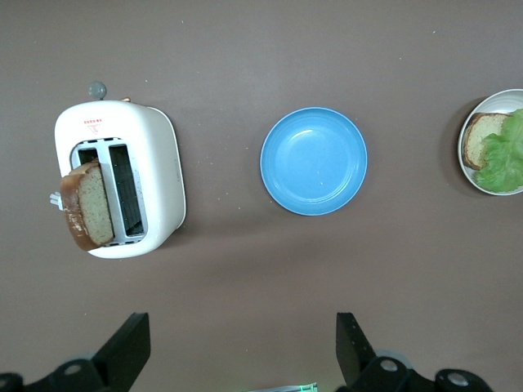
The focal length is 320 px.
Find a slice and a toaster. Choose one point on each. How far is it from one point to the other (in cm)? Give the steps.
Slice: pixel (82, 189), depth ≈ 38.3 cm
Toaster: pixel (131, 138), depth ≈ 42.8 cm
Gap in the image plane ≈ 8.2 cm
Depth gap = 42.8 − 38.3 = 4.5 cm
Distance = √(gap in the image plane² + depth gap²) = √(8.2² + 4.5²) = 9.4 cm
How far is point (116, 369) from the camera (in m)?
0.12
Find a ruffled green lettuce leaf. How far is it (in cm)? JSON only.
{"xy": [502, 173], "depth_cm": 60.1}
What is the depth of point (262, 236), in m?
0.63
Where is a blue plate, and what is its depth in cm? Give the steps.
Position in the image: (313, 161)
Edges: (313, 107), (313, 215)
Apparent size = 215 − 107 = 108 px
Actual size ≈ 20.0 cm
Depth = focal length × actual size / apparent size = 320 × 20.0 / 108 = 59.3 cm
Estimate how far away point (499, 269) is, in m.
0.67
